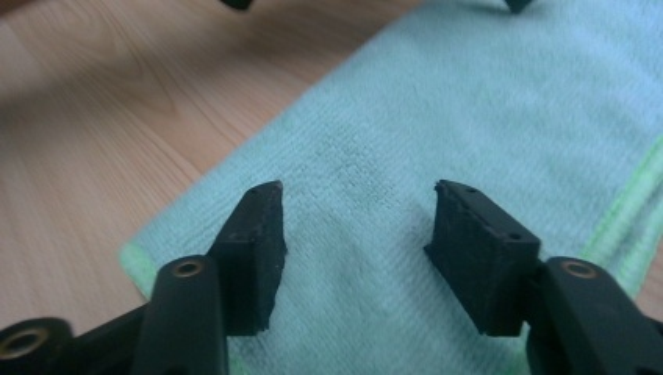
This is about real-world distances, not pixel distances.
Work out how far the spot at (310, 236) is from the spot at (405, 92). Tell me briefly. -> approx 8.2 centimeters
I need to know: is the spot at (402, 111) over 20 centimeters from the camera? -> no
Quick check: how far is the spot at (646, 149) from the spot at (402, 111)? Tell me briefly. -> Around 8.7 centimeters.
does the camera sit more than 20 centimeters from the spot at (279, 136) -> no
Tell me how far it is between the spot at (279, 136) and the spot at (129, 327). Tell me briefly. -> Around 9.7 centimeters.
